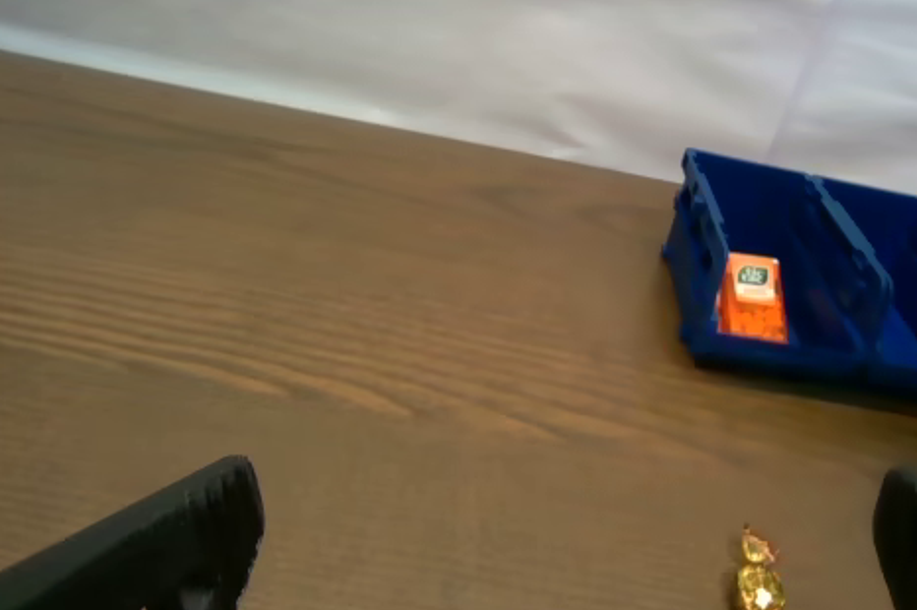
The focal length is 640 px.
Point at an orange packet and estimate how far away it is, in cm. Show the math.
Position in the image: (750, 311)
Endpoints: (721, 294), (782, 300)
Apparent size = sqrt((782 - 721)^2 + (300 - 294)^2) = 61 px
Real size: about 3.7 cm
Distance = focal length * real size / apparent size = 640 * 3.7 / 61 = 38.8 cm
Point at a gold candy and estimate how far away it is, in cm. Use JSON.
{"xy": [758, 587], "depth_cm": 26.1}
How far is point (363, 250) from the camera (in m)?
0.432
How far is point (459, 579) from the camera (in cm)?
25.3
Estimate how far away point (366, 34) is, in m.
0.554
